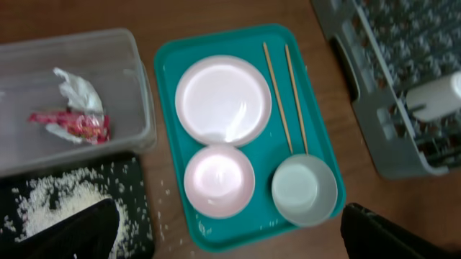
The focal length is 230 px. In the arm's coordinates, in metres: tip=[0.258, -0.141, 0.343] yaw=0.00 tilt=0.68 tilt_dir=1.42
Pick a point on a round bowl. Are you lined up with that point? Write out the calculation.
Round bowl: pixel (220, 173)
Where the gripper would land if lowered straight down: (206, 188)
Gap right in the image ≈ 0.023 m
Gap up in the image ≈ 0.027 m
Image right, in the arm's axes = (cos(yaw), sin(yaw)) = (cos(0.00), sin(0.00)) = (1.000, 0.000)
Image up, in the arm's axes = (-sin(yaw), cos(yaw)) = (0.000, 1.000)
Move = gap right × image right + gap up × image up = 0.023 × (1.000, 0.000) + 0.027 × (0.000, 1.000) = (0.023, 0.027) m
New position = tip + move = (0.258, -0.141) + (0.023, 0.027) = (0.281, -0.114) m
Distance to move = √(0.023² + 0.027²) = 0.035 m
Lined up (within 0.02 m)? 0.035 ≥ 0.02, so no
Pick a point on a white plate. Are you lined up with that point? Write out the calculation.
White plate: pixel (223, 92)
Where the gripper would land if lowered straight down: (206, 188)
Gap right in the image ≈ 0.027 m
Gap up in the image ≈ 0.188 m
Image right, in the arm's axes = (cos(yaw), sin(yaw)) = (cos(0.00), sin(0.00)) = (1.000, 0.000)
Image up, in the arm's axes = (-sin(yaw), cos(yaw)) = (0.000, 1.000)
Move = gap right × image right + gap up × image up = 0.027 × (1.000, 0.000) + 0.188 × (0.000, 1.000) = (0.027, 0.188) m
New position = tip + move = (0.258, -0.141) + (0.027, 0.188) = (0.285, 0.047) m
Distance to move = √(0.027² + 0.188²) = 0.190 m
Lined up (within 0.02 m)? 0.190 ≥ 0.02, so no
